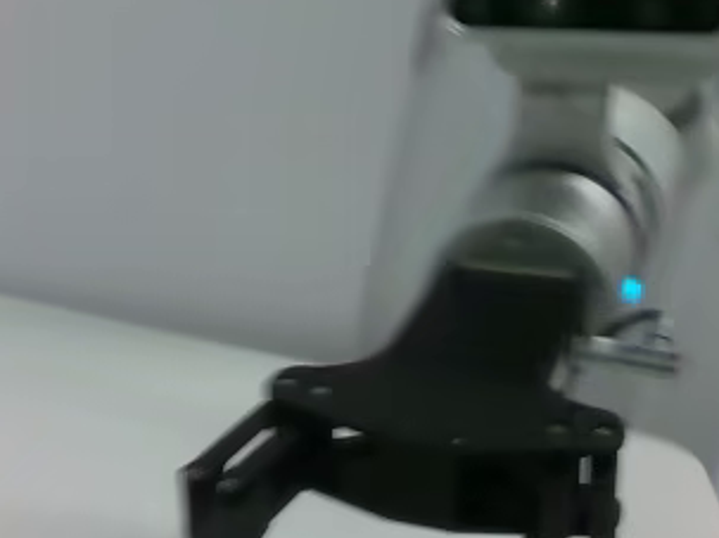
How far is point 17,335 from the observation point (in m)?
0.786

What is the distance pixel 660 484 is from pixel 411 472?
0.397m

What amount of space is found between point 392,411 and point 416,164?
47.2 centimetres

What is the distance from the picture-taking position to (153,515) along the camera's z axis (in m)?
0.591

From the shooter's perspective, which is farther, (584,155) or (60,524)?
(60,524)

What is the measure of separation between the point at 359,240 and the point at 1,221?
218mm

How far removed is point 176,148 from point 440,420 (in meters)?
0.486

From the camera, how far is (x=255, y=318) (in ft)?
2.874

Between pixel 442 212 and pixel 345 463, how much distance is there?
47.4cm

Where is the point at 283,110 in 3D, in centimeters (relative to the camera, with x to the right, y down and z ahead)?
(-4.4, -9.4, 85.0)

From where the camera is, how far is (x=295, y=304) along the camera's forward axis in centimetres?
87.5

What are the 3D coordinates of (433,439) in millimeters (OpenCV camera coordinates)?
(19, 45, 387)

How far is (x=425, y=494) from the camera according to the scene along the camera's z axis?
1.285 feet

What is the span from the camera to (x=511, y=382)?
1.394 ft

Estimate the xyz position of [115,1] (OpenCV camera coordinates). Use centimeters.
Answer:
(-14.2, -15.7, 83.4)

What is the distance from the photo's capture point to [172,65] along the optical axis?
2.766 feet

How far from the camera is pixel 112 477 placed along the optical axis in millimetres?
621

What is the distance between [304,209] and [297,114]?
0.187 ft

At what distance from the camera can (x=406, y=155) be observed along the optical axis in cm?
86.1
